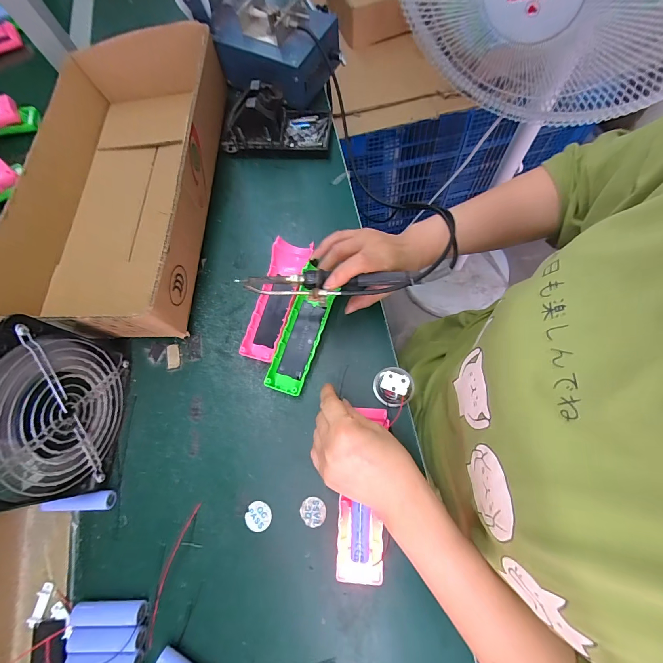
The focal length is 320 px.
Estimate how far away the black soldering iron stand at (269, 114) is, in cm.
44.8
